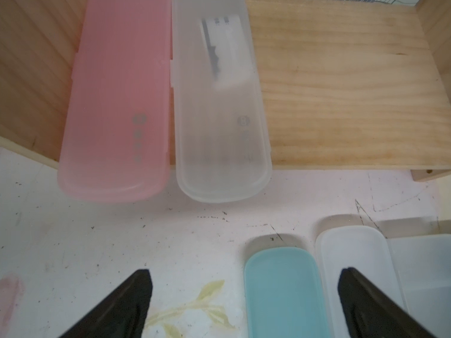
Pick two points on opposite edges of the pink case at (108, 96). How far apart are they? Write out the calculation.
True size ≈ 7.6 cm
Edge pixels: (70, 96), (169, 98)
Size in pixels = sqrt((169 - 70)^2 + (98 - 96)^2) = 99 px
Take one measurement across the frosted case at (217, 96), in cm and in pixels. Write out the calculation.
True size ≈ 7.4 cm
Edge pixels: (174, 98), (261, 94)
Size in pixels = sqrt((261 - 174)^2 + (98 - 94)^2) = 87 px
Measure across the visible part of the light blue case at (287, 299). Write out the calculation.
True size ≈ 7.4 cm
Edge pixels: (246, 303), (323, 297)
Size in pixels = sqrt((323 - 246)^2 + (303 - 297)^2) = 77 px
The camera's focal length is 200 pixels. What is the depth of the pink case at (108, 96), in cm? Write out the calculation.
Distance = focal length * true size / size in pixels = 200 * 7.6 / 99 = 15.4 cm
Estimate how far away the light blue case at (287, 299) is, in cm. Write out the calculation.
Distance = focal length * true size / size in pixels = 200 * 7.4 / 77 = 19.2 cm
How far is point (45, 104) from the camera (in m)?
0.146
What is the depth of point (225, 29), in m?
0.192
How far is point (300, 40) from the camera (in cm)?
22.1
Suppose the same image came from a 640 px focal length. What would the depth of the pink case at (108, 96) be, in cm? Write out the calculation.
Distance = focal length * true size / size in pixels = 640 * 7.6 / 99 = 49.1 cm
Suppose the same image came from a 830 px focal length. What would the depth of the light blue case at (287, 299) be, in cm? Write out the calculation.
Distance = focal length * true size / size in pixels = 830 * 7.4 / 77 = 79.8 cm
